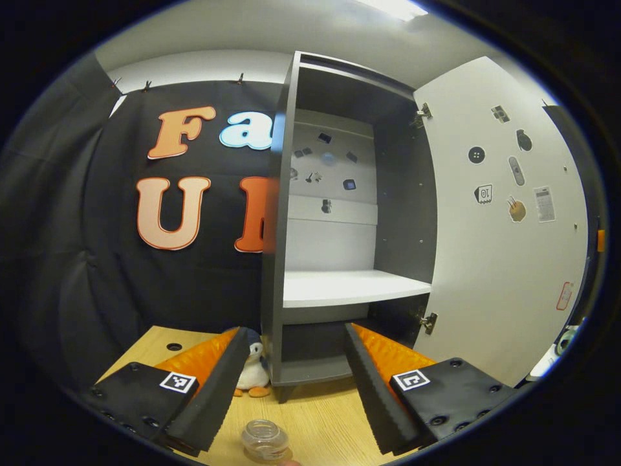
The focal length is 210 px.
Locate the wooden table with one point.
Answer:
(326, 420)

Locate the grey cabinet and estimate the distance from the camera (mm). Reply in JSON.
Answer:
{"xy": [334, 213], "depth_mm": 607}

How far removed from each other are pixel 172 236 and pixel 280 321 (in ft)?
1.831

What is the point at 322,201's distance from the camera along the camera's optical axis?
60.2 centimetres

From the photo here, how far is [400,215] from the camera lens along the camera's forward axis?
54.1 cm

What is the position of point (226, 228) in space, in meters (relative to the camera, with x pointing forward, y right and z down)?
(0.650, -0.282, -0.019)

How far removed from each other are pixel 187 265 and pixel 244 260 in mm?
208

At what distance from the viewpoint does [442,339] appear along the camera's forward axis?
0.321 metres

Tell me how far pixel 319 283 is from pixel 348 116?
645 mm

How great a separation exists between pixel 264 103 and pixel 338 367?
1088mm

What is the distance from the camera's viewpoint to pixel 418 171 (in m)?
0.466

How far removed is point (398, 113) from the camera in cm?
51.5

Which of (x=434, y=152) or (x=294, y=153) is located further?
(x=294, y=153)

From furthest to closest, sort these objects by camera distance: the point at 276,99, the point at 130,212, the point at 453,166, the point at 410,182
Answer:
the point at 276,99
the point at 130,212
the point at 410,182
the point at 453,166

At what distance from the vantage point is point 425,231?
17.63 inches

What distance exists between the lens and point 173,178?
0.607 m

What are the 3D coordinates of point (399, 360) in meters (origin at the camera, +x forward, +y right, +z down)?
(0.088, 0.052, 0.080)

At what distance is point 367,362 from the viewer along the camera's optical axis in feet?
0.301

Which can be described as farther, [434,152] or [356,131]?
[356,131]

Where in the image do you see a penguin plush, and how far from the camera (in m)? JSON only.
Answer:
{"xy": [255, 371], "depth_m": 0.347}
